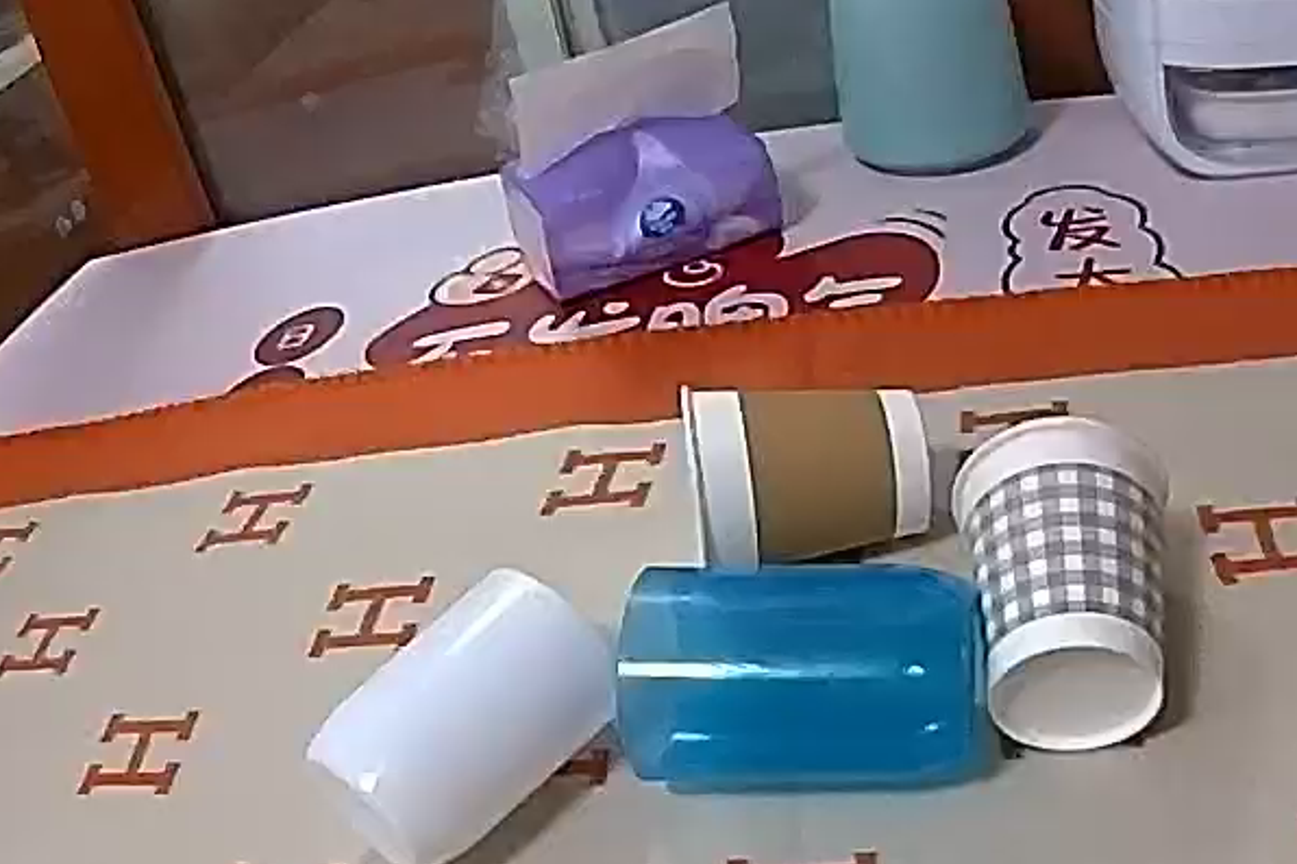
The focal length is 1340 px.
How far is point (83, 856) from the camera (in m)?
0.446
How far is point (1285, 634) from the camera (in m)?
0.418
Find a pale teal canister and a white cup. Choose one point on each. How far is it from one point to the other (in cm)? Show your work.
Pale teal canister: pixel (923, 59), depth ≈ 70.5 cm
White cup: pixel (499, 688), depth ≈ 40.5 cm
Difference across the image ≈ 36.6 cm
Depth difference = 70.5 − 40.5 = 30.0 cm
Total distance = √(difference across the image² + depth difference²) = √(36.6² + 30.0²) = 47.3 cm
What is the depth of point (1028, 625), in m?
0.375
